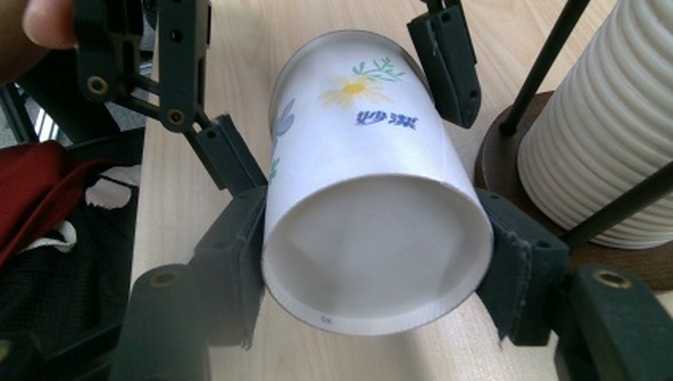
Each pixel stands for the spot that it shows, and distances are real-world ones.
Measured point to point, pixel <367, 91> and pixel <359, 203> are 3.0 cm apart.
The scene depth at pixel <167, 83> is 9.9 cm.
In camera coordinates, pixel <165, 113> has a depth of 10.3 cm.
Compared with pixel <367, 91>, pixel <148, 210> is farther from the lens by 10.4 cm.
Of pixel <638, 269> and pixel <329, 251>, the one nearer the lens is pixel <329, 251>.
